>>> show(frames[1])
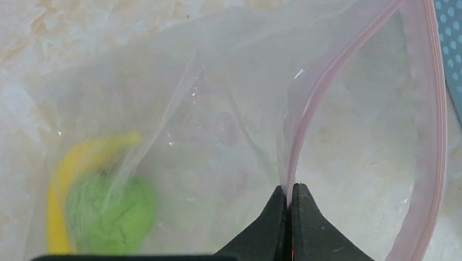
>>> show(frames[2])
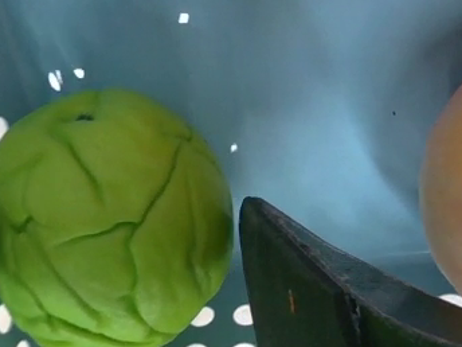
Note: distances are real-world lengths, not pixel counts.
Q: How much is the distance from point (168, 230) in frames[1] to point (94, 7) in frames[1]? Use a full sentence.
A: Measured in 3D, the distance from point (168, 230) in frames[1] to point (94, 7) in frames[1] is 23.1 cm.
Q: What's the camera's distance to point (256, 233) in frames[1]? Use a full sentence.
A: The distance from the camera to point (256, 233) in frames[1] is 9.5 cm.
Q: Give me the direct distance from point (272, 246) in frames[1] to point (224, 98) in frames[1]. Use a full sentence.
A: Taking depth into account, point (272, 246) in frames[1] and point (224, 98) in frames[1] are 31.7 cm apart.
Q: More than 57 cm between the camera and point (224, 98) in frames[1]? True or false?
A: false
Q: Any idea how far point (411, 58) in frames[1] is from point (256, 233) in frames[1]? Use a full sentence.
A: The distance separating point (411, 58) in frames[1] and point (256, 233) in frames[1] is roughly 38.2 cm.
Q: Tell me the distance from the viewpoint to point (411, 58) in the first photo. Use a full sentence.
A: Point (411, 58) in the first photo is at a depth of 40.7 cm.
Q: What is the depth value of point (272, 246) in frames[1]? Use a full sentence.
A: Along the camera's viewing axis, point (272, 246) in frames[1] is 8.7 cm out.
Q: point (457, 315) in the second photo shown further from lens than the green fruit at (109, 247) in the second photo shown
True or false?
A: false
